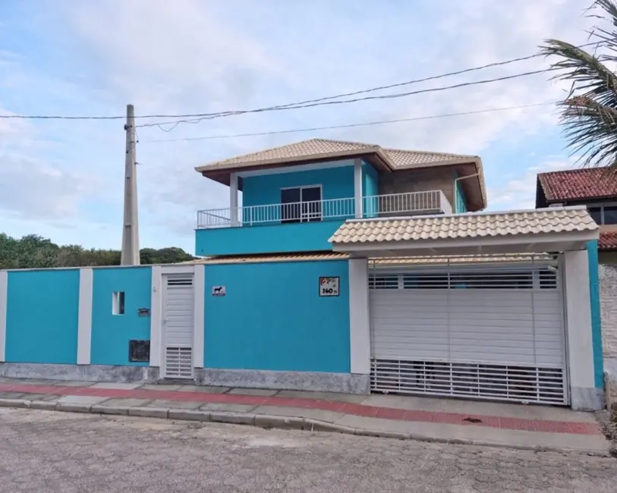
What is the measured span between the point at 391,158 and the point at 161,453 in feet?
50.3

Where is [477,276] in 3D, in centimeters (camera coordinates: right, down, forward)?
(309, 55, 909)

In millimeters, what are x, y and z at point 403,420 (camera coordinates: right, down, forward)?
(1489, 2733, 7797)

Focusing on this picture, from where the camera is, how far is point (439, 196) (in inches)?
638

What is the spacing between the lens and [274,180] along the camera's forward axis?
18.0 metres

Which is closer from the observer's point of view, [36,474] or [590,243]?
[36,474]

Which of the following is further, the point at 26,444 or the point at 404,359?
the point at 404,359

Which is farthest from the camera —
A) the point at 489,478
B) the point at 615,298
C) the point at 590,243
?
the point at 615,298

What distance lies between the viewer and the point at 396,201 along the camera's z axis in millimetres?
17922

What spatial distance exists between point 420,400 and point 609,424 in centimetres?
291

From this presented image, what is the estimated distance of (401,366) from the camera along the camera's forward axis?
940 centimetres

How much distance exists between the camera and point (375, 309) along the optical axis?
966 centimetres

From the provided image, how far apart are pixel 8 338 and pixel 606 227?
24.0 metres

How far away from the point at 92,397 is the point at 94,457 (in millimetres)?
3929

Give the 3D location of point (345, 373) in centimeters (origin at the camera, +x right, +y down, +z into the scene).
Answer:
(71, 244, 952)

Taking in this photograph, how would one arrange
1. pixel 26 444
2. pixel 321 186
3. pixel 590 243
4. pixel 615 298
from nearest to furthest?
pixel 26 444, pixel 590 243, pixel 615 298, pixel 321 186

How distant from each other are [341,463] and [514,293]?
4621 millimetres

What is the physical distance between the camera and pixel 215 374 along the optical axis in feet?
34.3

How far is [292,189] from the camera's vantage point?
58.7 ft

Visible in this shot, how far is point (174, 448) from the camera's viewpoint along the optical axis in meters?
6.64

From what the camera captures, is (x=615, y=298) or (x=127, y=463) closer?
(x=127, y=463)

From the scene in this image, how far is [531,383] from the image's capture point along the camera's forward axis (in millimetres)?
8562

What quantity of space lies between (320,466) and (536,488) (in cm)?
233
